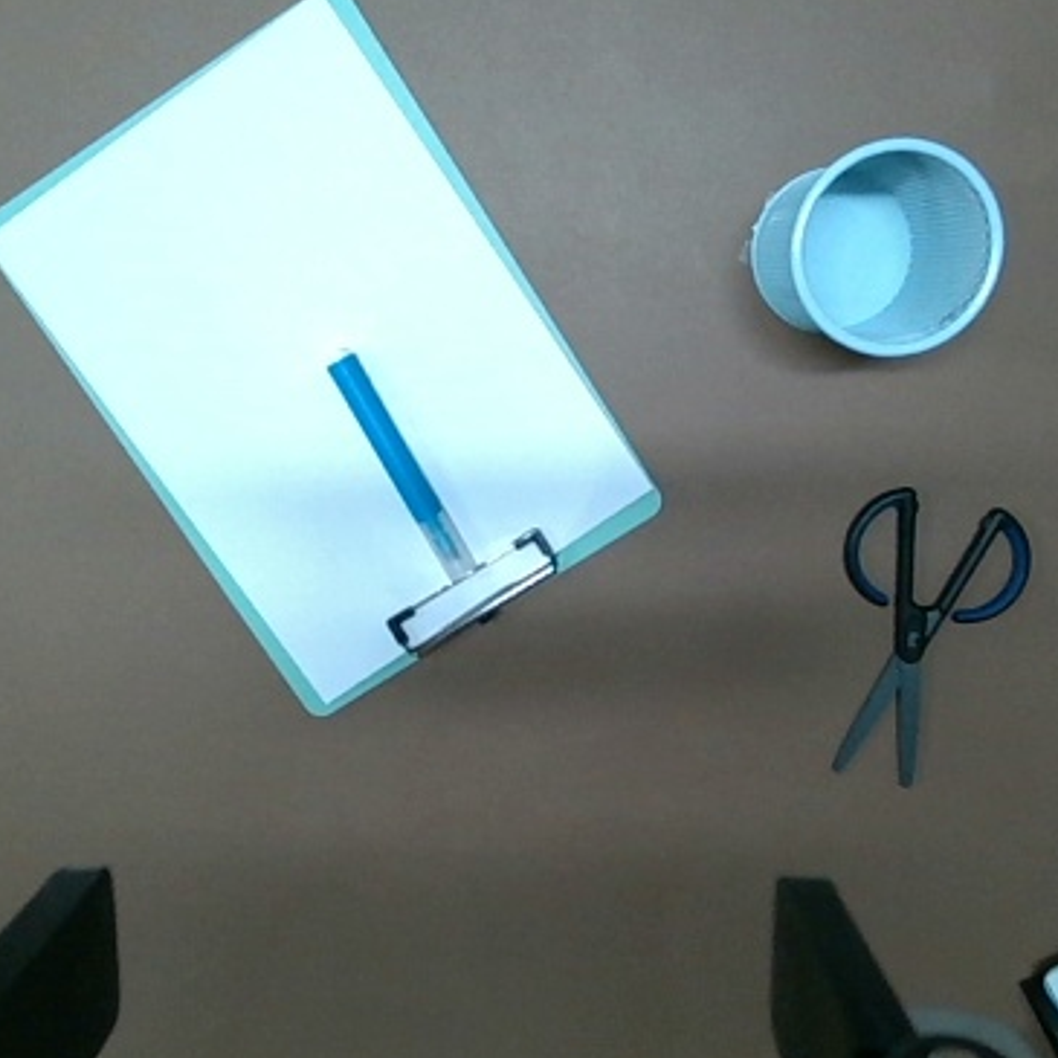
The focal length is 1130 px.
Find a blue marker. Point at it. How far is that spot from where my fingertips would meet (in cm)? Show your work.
Where the fingertips would meet: at (454, 906), depth ≈ 16.4 cm
Blue marker: at (415, 491), depth ≈ 57.1 cm
Ahead = object depth − fingertip depth = 57.1 − 16.4 = 40.7 cm
Right of the fingertips ≈ -4.6 cm
Down from the fingertips ≈ -6.3 cm
Total distance = √(ahead² + right² + down²) = √(40.7² + (-4.6)² + (-6.3)²) = 41.4 cm
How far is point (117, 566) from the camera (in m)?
0.59
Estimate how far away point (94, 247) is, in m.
0.56
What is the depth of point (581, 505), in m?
0.58
